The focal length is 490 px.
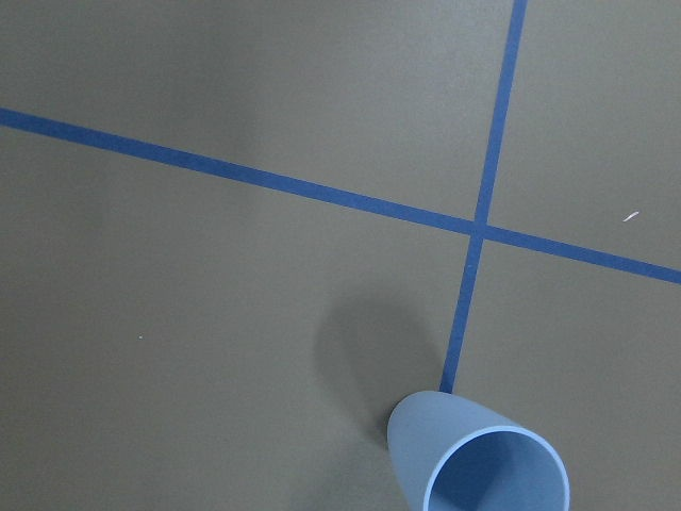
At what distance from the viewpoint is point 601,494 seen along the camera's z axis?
14.79 inches

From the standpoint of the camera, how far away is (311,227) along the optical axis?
325 millimetres

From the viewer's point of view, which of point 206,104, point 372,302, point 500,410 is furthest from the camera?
point 500,410

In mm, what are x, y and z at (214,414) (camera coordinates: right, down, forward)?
(-81, 100, 317)

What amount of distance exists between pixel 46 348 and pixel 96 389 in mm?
38

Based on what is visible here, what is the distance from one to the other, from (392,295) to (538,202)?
128mm

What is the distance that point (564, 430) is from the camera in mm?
368

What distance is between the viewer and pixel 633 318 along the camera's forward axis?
376 millimetres

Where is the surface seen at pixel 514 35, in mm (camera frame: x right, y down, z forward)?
(122, -157, 349)

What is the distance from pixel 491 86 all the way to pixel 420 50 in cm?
5.6

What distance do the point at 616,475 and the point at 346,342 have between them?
0.239 meters

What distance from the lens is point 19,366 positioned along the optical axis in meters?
0.294

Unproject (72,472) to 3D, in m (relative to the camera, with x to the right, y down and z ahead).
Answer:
(-0.164, 0.131, 0.301)

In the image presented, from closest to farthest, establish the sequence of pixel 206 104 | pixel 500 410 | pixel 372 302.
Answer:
pixel 206 104
pixel 372 302
pixel 500 410

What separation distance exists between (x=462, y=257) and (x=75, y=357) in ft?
0.846

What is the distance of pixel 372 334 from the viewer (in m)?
0.336

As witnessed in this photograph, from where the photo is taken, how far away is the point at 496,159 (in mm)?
349

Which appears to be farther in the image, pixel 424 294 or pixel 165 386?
pixel 424 294

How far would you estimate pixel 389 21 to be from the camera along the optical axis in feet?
1.084

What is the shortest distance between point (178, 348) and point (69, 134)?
14.4 centimetres

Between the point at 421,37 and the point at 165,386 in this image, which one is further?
the point at 421,37

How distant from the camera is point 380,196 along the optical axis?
334 millimetres
